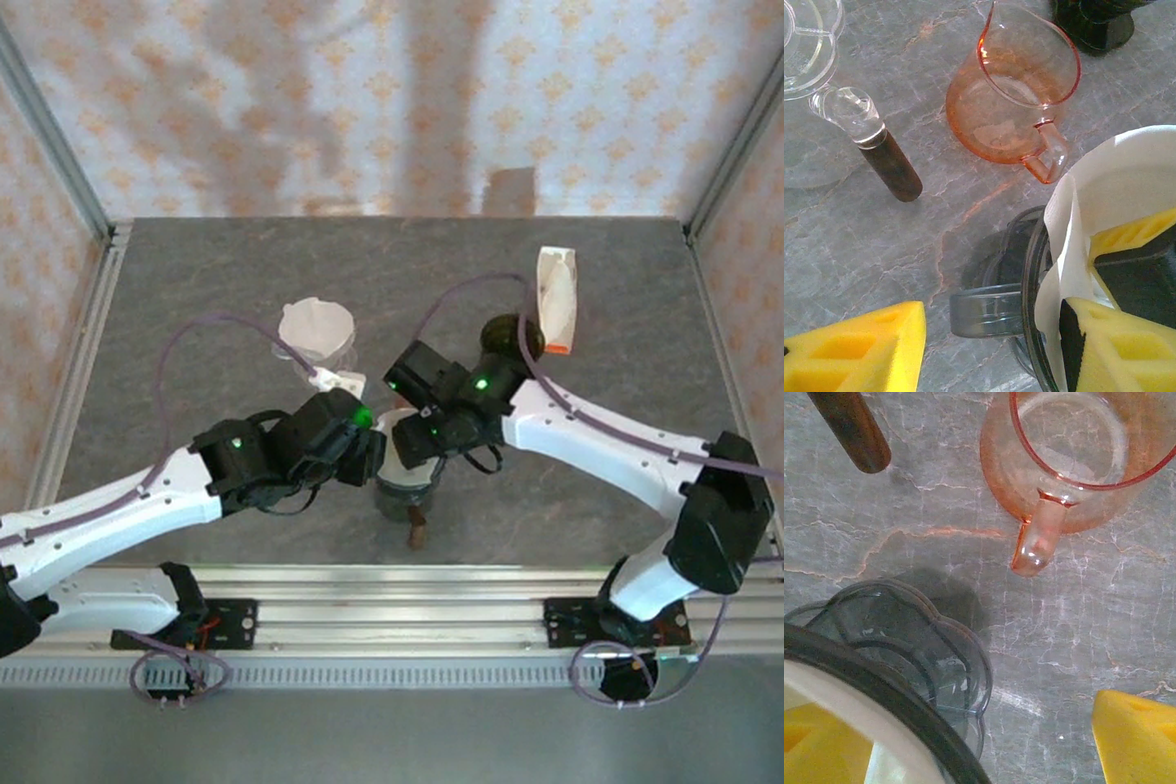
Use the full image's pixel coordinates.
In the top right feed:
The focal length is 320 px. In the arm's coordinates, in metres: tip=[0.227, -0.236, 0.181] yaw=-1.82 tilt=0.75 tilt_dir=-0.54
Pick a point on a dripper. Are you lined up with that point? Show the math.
Dripper: pixel (1035, 270)
Spot straight below the gripper: (985, 312)
Offset right in the image: about 0.014 m
Offset up in the image: about 0.013 m
Image right, in the arm's axes = (cos(yaw), sin(yaw)) = (cos(-1.82), sin(-1.82)) = (-0.247, -0.969)
Image up, in the arm's axes = (-sin(yaw), cos(yaw)) = (0.969, -0.247)
Move = offset right * image right + offset up * image up = 0.014 * (-0.247, -0.969) + 0.013 * (0.969, -0.247) = (0.009, -0.017) m
Target = tip + move = (0.227, -0.236) + (0.009, -0.017) = (0.236, -0.253) m
Distance to move = sqrt(0.009^2 + (-0.017)^2) = 0.019 m
Lined up (within 0.02 m)? 0.019 < 0.02, so yes
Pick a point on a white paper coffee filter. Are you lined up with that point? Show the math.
White paper coffee filter: pixel (1139, 167)
Spot straight below the gripper: (985, 312)
Offset right in the image: about 0.053 m
Offset up in the image: about 0.048 m
Image right, in the arm's axes = (cos(yaw), sin(yaw)) = (cos(-1.82), sin(-1.82)) = (-0.247, -0.969)
Image up, in the arm's axes = (-sin(yaw), cos(yaw)) = (0.969, -0.247)
Move = offset right * image right + offset up * image up = 0.053 * (-0.247, -0.969) + 0.048 * (0.969, -0.247) = (0.033, -0.063) m
Target = tip + move = (0.227, -0.236) + (0.033, -0.063) = (0.260, -0.299) m
Distance to move = sqrt(0.033^2 + (-0.063)^2) = 0.071 m
Lined up (within 0.02 m)? 0.071 >= 0.02, so no
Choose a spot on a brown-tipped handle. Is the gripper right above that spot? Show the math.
Brown-tipped handle: pixel (890, 163)
Spot straight below the gripper: (985, 312)
Offset right in the image: about -0.040 m
Offset up in the image: about 0.080 m
Image right, in the arm's axes = (cos(yaw), sin(yaw)) = (cos(-1.82), sin(-1.82)) = (-0.247, -0.969)
Image up, in the arm's axes = (-sin(yaw), cos(yaw)) = (0.969, -0.247)
Move = offset right * image right + offset up * image up = -0.040 * (-0.247, -0.969) + 0.080 * (0.969, -0.247) = (0.087, 0.019) m
Target = tip + move = (0.227, -0.236) + (0.087, 0.019) = (0.314, -0.217) m
Distance to move = sqrt(0.087^2 + 0.019^2) = 0.089 m
Lined up (within 0.02 m)? 0.089 >= 0.02, so no
